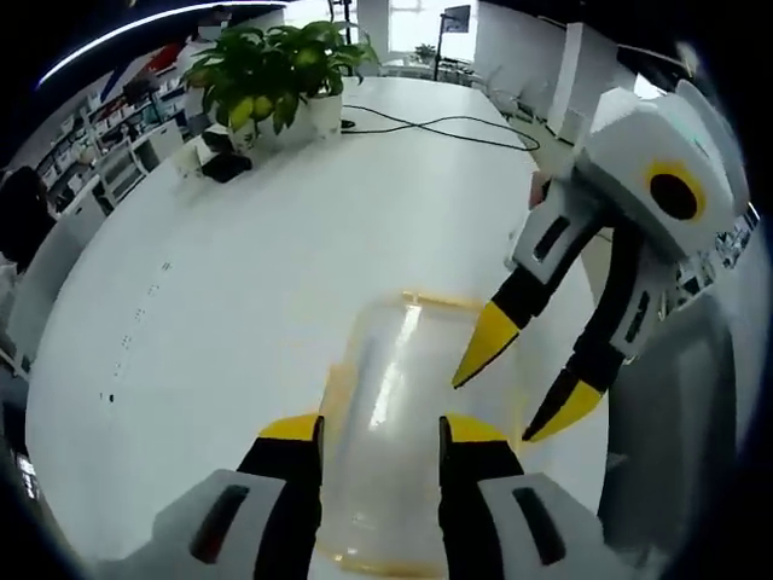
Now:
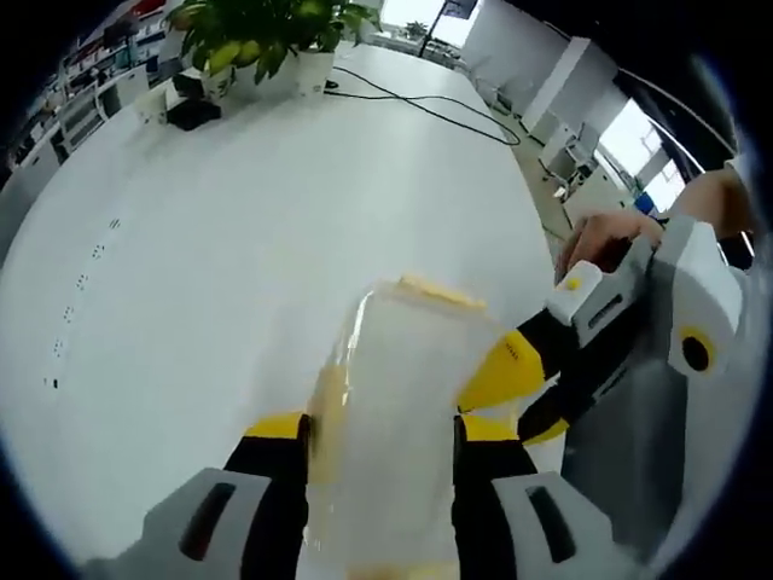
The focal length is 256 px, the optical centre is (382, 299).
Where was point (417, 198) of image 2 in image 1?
[435, 218]
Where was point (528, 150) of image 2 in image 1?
[554, 152]
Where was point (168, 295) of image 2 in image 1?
[216, 321]
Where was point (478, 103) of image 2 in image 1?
[494, 115]
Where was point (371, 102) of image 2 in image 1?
[387, 134]
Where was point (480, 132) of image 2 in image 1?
[497, 144]
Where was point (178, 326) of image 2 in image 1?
[224, 346]
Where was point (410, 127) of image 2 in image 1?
[426, 152]
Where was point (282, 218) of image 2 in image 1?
[312, 251]
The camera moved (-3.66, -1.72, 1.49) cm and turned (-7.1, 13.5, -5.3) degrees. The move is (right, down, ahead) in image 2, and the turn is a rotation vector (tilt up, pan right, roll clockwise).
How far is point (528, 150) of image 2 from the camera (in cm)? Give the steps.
In image 1: (554, 152)
Lens distortion: too large to triangulate
Depth ≈ 267.6 cm
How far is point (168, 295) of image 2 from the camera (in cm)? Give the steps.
In image 1: (216, 321)
Lens distortion: too large to triangulate
Depth ≈ 16.9 cm
